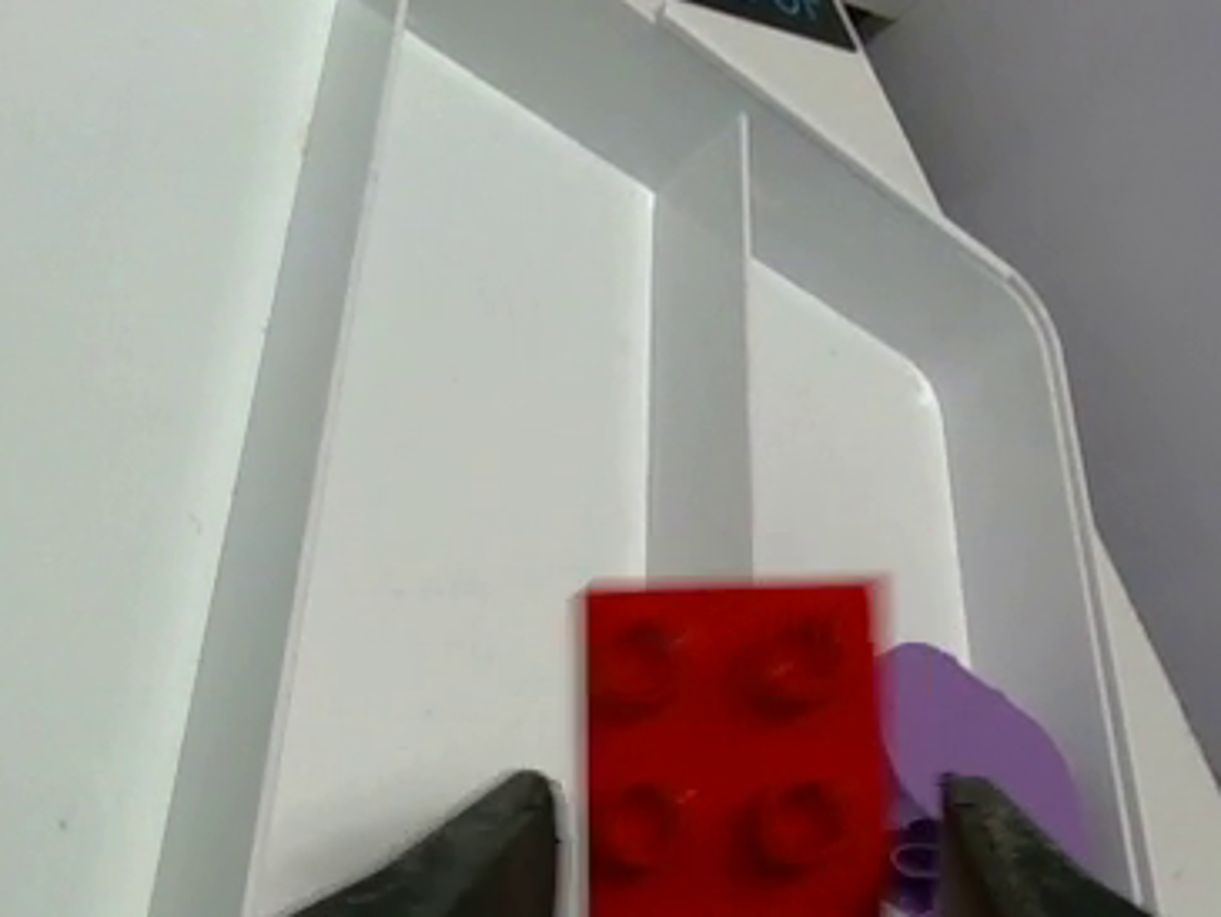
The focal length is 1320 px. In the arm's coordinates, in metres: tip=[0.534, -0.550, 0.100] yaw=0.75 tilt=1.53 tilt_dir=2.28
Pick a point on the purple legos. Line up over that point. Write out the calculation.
Purple legos: at (988, 721)
Where the gripper would land: (747, 802)
Error right in the image: about 0.097 m
Error up in the image: about 0.071 m
Image right, in the arm's axes = (cos(yaw), sin(yaw)) = (cos(0.75), sin(0.75)) = (0.732, 0.682)
Image up, in the arm's axes = (-sin(yaw), cos(yaw)) = (-0.682, 0.732)
Move = error right * image right + error up * image up = 0.097 * (0.732, 0.682) + 0.071 * (-0.682, 0.732) = (0.023, 0.118) m
Goal = tip + move = (0.534, -0.550) + (0.023, 0.118) = (0.557, -0.432) m
Length of the move = sqrt(0.023^2 + 0.118^2) = 0.120 m
Lined up to begin with (within 0.02 m)? 0.120 >= 0.02, so no
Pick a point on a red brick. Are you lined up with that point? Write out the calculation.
Red brick: at (740, 895)
Where the gripper would land: (747, 802)
Error right in the image: about -0.005 m
Error up in the image: about -0.016 m
Image right, in the arm's axes = (cos(yaw), sin(yaw)) = (cos(0.75), sin(0.75)) = (0.732, 0.682)
Image up, in the arm's axes = (-sin(yaw), cos(yaw)) = (-0.682, 0.732)
Move = error right * image right + error up * image up = -0.005 * (0.732, 0.682) + (-0.016) * (-0.682, 0.732) = (0.007, -0.015) m
Goal = tip + move = (0.534, -0.550) + (0.007, -0.015) = (0.541, -0.565) m
Length of the move = sqrt(0.007^2 + (-0.015)^2) = 0.017 m
Lined up (within 0.02 m)? 0.017 < 0.02, so yes
